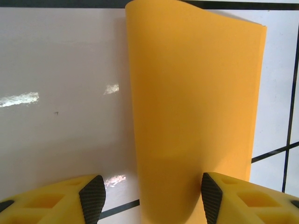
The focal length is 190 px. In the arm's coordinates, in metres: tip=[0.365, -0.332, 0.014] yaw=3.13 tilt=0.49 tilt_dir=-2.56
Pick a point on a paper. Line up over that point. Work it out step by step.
Paper: at (191, 103)
Spot straight below the gripper: (151, 180)
Error right in the picture: about 0.018 m
Error up in the picture: about 0.040 m
Picture right, in the arm's axes = (cos(yaw), sin(yaw)) = (cos(3.13), sin(3.13)) = (-1.000, 0.012)
Picture up, in the arm's axes = (-sin(yaw), cos(yaw)) = (-0.012, -1.000)
Move = error right * picture right + error up * picture up = 0.018 * (-1.000, 0.012) + 0.040 * (-0.012, -1.000) = (-0.018, -0.040) m
Target = tip + move = (0.365, -0.332) + (-0.018, -0.040) = (0.347, -0.372) m
Distance to move = sqrt((-0.018)^2 + (-0.040)^2) = 0.044 m
Lined up to begin with (within 0.02 m)? 0.044 >= 0.02, so no
